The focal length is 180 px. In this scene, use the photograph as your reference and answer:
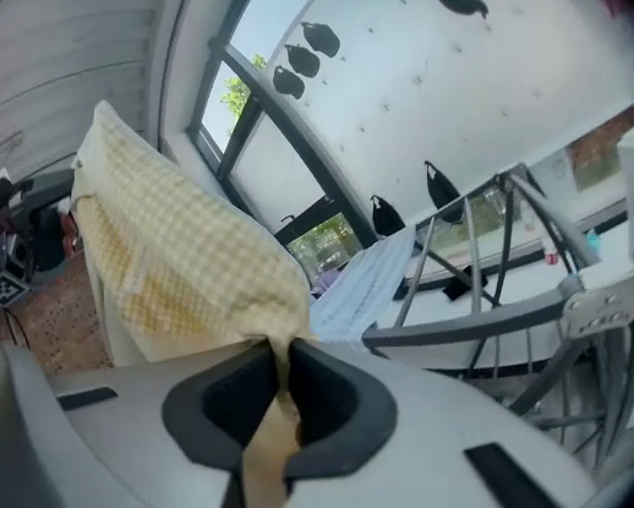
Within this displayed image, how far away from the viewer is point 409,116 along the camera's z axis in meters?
0.68

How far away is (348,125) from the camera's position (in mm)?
833

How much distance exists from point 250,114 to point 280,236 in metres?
0.93

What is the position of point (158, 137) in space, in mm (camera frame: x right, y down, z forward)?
(-1580, -1212, 1270)

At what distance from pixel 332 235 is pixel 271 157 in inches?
26.80

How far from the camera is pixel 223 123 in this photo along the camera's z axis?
124.1 cm

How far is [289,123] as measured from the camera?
2.896 ft

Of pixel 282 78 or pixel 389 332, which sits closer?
pixel 389 332

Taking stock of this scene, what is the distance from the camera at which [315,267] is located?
5.062 feet

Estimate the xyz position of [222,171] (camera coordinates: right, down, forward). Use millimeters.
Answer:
(-838, -748, 1436)

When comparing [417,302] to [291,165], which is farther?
[291,165]

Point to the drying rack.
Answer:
(487, 323)

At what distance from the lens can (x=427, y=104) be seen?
60.7cm

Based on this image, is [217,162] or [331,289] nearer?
[331,289]

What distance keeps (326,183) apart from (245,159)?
76.8 centimetres

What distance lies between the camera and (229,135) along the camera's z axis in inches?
50.42

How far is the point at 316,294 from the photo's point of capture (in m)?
0.71

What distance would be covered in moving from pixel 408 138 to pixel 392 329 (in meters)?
0.85
